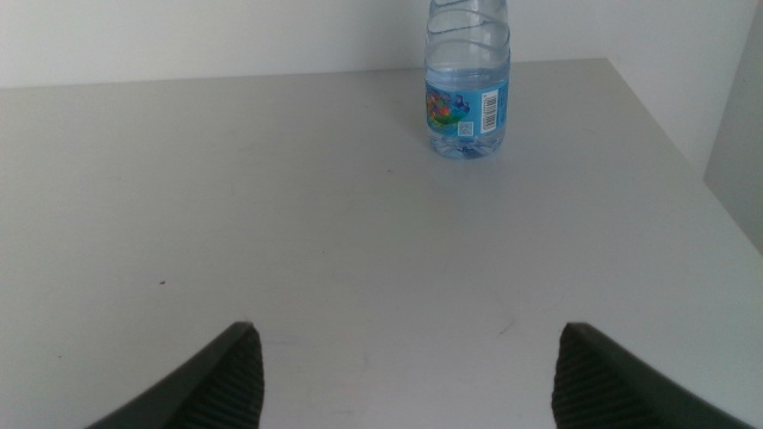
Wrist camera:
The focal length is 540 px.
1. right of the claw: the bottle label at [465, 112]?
yep
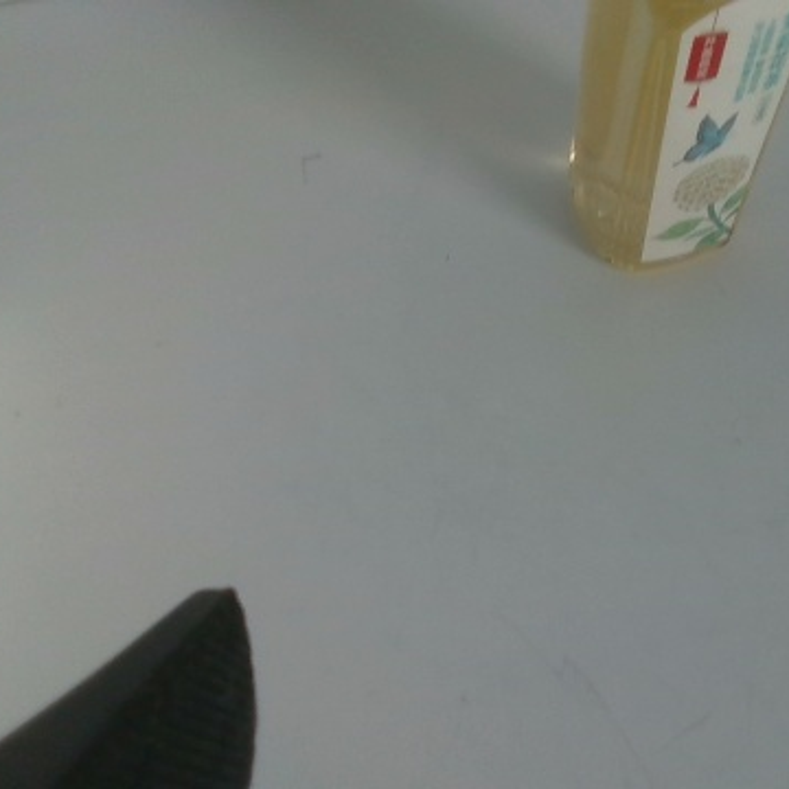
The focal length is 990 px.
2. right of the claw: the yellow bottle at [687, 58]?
yep
